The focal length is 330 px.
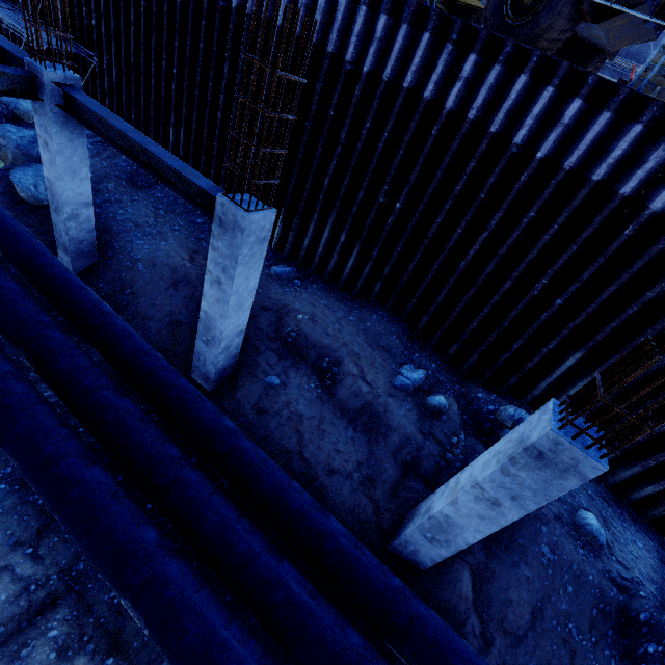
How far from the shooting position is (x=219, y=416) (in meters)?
5.35

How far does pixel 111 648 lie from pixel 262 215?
6.25m

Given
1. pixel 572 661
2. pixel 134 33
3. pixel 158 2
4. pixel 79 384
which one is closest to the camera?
pixel 79 384

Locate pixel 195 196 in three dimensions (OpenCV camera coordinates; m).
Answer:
(-2.18, -2.16, 5.30)

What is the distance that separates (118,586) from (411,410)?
212 inches

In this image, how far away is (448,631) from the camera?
430 cm

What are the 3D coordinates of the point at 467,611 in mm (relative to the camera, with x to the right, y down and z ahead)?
(2107, 4369, 5207)

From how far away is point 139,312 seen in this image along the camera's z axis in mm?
8000

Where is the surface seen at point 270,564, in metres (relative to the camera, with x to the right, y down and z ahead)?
(-0.76, 2.87, 4.11)

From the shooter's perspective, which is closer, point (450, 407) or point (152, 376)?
point (152, 376)

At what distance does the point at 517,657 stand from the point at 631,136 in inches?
338

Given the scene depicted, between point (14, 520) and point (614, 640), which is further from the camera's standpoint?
point (614, 640)

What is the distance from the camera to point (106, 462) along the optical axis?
5.74 m

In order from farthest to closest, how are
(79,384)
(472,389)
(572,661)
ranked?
(472,389) → (572,661) → (79,384)

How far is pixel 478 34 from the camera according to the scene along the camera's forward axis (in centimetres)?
591

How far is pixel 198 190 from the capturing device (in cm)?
521

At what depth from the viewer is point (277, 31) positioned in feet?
25.4

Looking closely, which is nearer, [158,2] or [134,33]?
[158,2]

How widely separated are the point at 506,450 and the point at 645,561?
18.8 feet

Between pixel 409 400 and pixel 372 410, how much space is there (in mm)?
947

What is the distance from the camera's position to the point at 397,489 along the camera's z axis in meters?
6.29

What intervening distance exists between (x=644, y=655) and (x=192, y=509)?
25.2 ft

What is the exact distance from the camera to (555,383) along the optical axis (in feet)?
24.8
